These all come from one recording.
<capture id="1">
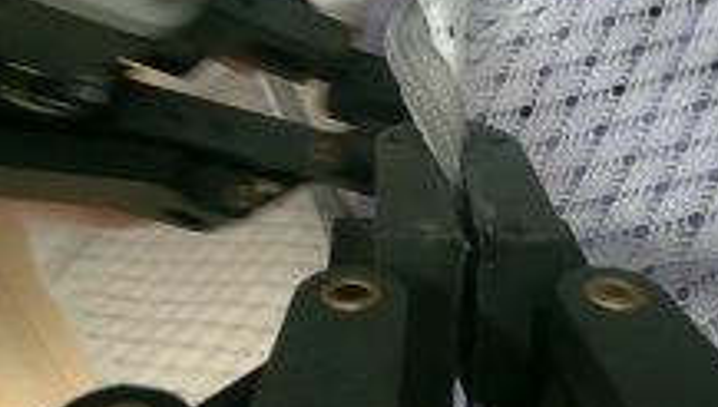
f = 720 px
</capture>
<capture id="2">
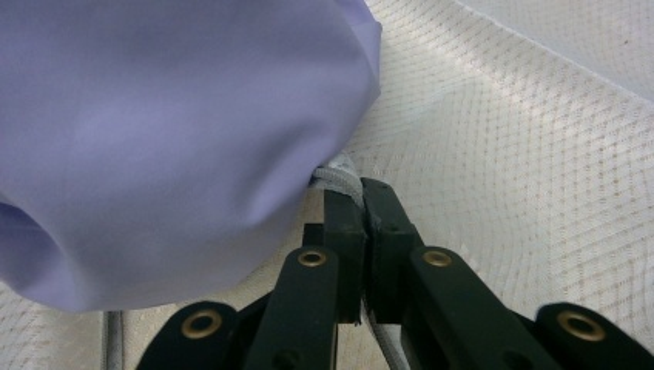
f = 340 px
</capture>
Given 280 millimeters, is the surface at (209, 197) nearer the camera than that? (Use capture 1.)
Yes.

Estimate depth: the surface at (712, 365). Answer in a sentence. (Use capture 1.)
Relative to the camera, the surface at (712, 365) sits at a depth of 61 millimeters.

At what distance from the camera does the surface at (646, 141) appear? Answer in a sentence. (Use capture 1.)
The distance from the camera to the surface at (646, 141) is 156 millimeters.

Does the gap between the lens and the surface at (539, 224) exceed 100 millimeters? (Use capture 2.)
Yes.

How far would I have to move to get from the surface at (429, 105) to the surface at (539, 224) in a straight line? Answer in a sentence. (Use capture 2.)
The real-world distance between the surface at (429, 105) and the surface at (539, 224) is approximately 95 millimeters.

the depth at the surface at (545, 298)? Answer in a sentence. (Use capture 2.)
The distance between the lens and the surface at (545, 298) is 170 millimeters.

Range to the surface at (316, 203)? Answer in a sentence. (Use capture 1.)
The depth of the surface at (316, 203) is 213 millimeters.

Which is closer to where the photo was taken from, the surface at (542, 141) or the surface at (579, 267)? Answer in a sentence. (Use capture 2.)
Between the surface at (579, 267) and the surface at (542, 141), the nearer to the camera turns out to be the surface at (579, 267).

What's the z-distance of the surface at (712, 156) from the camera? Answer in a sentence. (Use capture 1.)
The depth of the surface at (712, 156) is 149 millimeters.

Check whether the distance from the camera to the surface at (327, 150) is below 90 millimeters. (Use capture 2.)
No.

